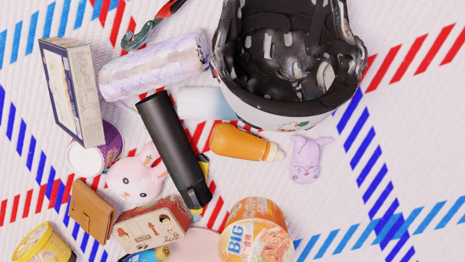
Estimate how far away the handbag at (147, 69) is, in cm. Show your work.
Edges: (98, 86), (211, 47)
Physical span across the line of sight ≈ 21.4 cm
Apparent span = √((211 − 98)² + (86 − 47)²) = 120 px
Focal length ≈ 420 px
Distance = focal length × physical span ÷ apparent span = 420 × 21.4 ÷ 120 = 74.9 cm
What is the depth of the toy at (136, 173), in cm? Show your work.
Edges: (107, 186), (159, 156)
Physical span across the line of sight ≈ 13.0 cm
Apparent span = √((159 − 107)² + (186 − 156)²) = 60 px
Distance = focal length × physical span ÷ apparent span = 420 × 13.0 ÷ 60 = 91.0 cm
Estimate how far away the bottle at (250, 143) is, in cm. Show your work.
Edges: (209, 140), (284, 154)
Physical span across the line of sight ≈ 15.2 cm
Apparent span = √((284 − 209)² + (154 − 140)²) = 76 px
Distance = focal length × physical span ÷ apparent span = 420 × 15.2 ÷ 76 = 84.0 cm
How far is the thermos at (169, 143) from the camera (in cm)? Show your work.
Edges: (150, 95), (202, 207)
Physical span across the line of sight ≈ 24.6 cm
Apparent span = √((202 − 150)² + (207 − 95)²) = 123 px
Distance = focal length × physical span ÷ apparent span = 420 × 24.6 ÷ 123 = 84.0 cm
